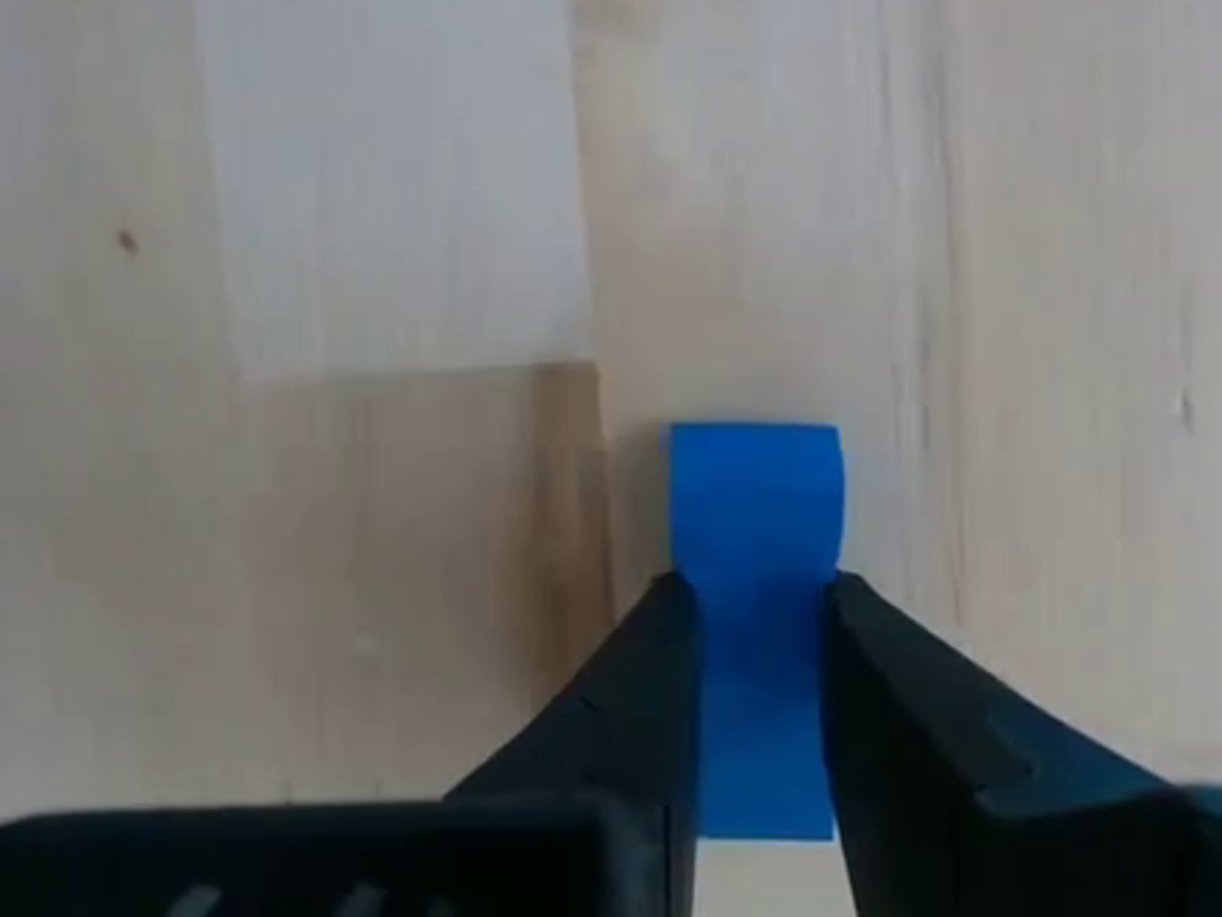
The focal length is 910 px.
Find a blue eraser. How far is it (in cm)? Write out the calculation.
Location: (754, 471)
Opposite edges: (756, 423), (756, 837)
Apparent size = 837 - 423 = 414 px
True size ≈ 4.4 cm
Depth = focal length × true size / apparent size = 910 × 4.4 / 414 = 9.7 cm
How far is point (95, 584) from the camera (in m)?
0.109
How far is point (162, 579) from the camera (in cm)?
10.9
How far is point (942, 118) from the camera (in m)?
0.106
